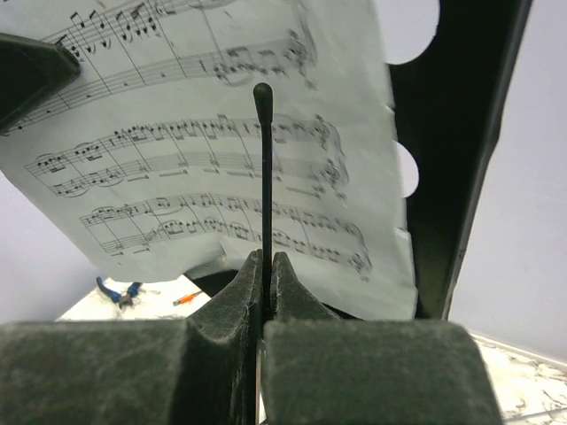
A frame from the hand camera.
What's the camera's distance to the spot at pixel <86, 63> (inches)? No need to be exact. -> 6 inches
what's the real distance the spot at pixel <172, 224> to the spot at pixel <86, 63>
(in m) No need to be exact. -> 0.09 metres
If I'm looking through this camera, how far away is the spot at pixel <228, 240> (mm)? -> 210 millimetres
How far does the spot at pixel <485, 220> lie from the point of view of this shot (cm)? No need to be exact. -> 54 centimetres
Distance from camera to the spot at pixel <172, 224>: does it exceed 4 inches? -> yes
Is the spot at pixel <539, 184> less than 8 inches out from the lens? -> no
